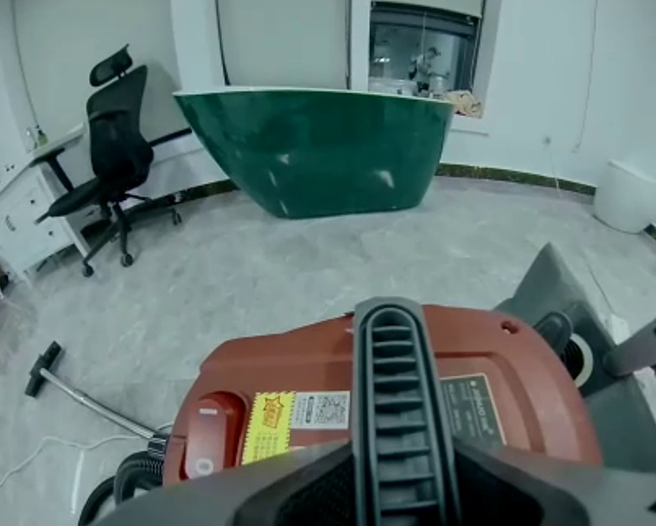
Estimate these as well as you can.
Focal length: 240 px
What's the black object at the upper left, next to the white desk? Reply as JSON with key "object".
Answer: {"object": "office chair"}
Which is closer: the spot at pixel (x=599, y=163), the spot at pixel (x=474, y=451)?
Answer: Of the two, the spot at pixel (x=599, y=163) and the spot at pixel (x=474, y=451), the one nearest the camera is the spot at pixel (x=474, y=451).
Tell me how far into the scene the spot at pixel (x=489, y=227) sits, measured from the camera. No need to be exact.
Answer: The range from the camera to the spot at pixel (x=489, y=227) is 104 cm.
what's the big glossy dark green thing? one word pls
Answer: Bathtub
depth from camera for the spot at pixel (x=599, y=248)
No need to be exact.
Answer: The estimated depth of the spot at pixel (x=599, y=248) from the camera is 85 cm.
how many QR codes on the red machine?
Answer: just one
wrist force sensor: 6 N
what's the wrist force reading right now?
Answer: 6 N
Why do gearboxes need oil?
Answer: Oil reduces friction and wear between the gear teeth and helps carry heat away.
